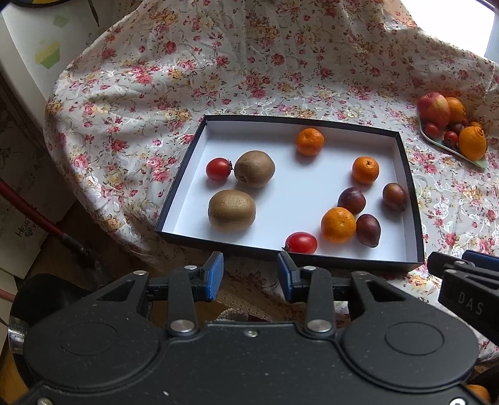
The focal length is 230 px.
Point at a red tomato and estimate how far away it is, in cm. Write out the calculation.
Pixel: (219, 168)
Edge pixels: (213, 180), (224, 158)
Span in pixels = √((224 - 213)² + (180 - 158)²) = 25 px
Actual span ≈ 3.4 cm
Distance from the camera = focal length × actual span / span in pixels = 230 × 3.4 / 25 = 31.3 cm
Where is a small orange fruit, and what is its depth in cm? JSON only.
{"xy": [338, 225], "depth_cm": 24.7}
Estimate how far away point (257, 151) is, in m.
0.31
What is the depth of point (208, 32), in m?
0.35
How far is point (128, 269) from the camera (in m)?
0.69
